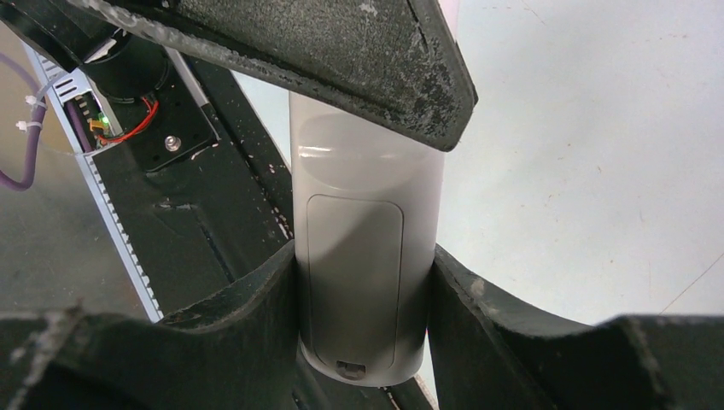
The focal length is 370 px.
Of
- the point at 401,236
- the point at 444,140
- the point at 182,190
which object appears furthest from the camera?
the point at 182,190

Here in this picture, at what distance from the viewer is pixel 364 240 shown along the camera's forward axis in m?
0.101

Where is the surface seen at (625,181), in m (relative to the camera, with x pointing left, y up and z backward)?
(-0.240, 0.023, -0.336)

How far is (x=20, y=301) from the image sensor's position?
0.294m

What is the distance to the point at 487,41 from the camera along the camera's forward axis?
14.94 inches

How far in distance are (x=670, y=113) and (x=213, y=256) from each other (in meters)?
0.450

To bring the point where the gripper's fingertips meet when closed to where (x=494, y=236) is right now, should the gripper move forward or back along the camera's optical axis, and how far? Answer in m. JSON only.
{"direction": "forward", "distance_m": 0.170}

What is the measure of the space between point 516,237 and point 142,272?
0.318 m

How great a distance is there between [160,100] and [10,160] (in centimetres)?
14.2

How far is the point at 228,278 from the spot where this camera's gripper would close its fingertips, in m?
0.193

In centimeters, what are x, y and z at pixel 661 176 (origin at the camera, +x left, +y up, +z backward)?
(-27.5, 2.8, -33.7)

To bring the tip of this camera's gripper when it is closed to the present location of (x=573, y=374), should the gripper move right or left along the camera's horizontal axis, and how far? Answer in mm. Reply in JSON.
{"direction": "right", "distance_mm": 26}

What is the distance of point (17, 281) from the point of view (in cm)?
29.9

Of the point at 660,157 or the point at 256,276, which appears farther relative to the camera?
the point at 660,157

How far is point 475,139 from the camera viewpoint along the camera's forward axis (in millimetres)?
346

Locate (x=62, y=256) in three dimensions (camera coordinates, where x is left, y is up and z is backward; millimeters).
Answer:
(254, -42, -305)

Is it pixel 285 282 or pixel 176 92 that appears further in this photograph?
pixel 176 92

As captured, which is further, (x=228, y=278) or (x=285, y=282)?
(x=228, y=278)

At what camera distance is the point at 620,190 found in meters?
0.333

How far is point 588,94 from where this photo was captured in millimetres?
362

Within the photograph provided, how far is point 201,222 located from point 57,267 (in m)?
0.121

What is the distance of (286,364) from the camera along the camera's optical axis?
0.102 m

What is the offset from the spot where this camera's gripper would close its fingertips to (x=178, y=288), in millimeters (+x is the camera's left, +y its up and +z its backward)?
(151, -50, -148)

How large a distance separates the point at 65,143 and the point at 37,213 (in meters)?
0.069

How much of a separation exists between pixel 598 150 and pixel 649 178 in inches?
2.01

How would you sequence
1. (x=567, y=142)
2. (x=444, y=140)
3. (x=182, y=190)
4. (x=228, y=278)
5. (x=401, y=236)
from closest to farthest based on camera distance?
(x=444, y=140)
(x=401, y=236)
(x=228, y=278)
(x=182, y=190)
(x=567, y=142)

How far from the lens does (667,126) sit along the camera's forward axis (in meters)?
0.352
